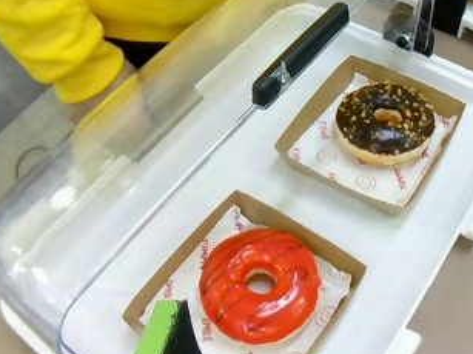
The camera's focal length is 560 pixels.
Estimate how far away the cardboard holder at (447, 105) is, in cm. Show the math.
Physical size ≈ 13.5 cm
Edge pixels: (309, 101), (437, 165)
Size in pixels = √((437 − 309)² + (165 − 101)²) = 143 px
Depth = focal length × physical size ÷ size in pixels = 560 × 13.5 ÷ 143 = 52.9 cm
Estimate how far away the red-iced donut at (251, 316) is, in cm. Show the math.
Physical size ≈ 8.9 cm
Edge pixels: (201, 301), (316, 272)
Size in pixels = √((316 − 201)² + (301 − 272)²) = 119 px
Depth = focal length × physical size ÷ size in pixels = 560 × 8.9 ÷ 119 = 41.9 cm
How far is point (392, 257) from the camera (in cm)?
45.1
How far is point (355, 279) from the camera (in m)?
0.42
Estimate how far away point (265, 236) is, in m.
0.43
